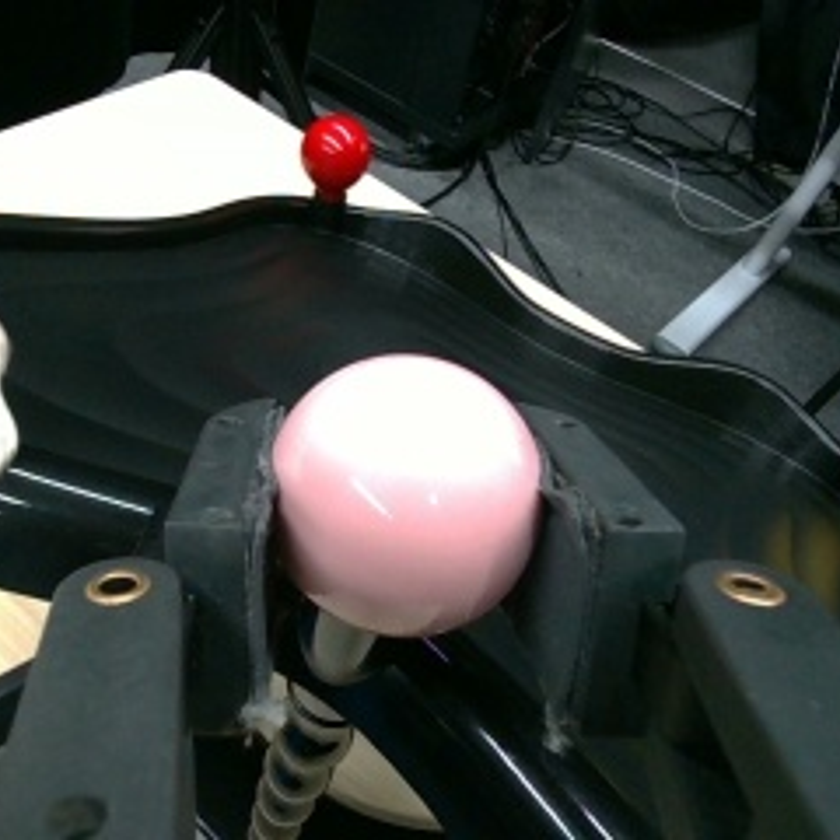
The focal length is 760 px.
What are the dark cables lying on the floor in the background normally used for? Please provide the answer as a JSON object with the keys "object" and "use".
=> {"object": "cables", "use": "carrying electrical power or data between devices"}
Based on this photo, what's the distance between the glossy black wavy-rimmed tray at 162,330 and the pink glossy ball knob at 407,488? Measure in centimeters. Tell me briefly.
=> Roughly 16.2 cm.
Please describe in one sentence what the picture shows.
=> The picture shows a dark gripper positioned around a glossy pink ball-shaped knob, with a shiny black wavy-edged surface, a red ball-shaped knob, a pale tabletop and a cable-strewn floor beyond it.
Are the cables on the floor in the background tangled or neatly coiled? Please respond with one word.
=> Tangled
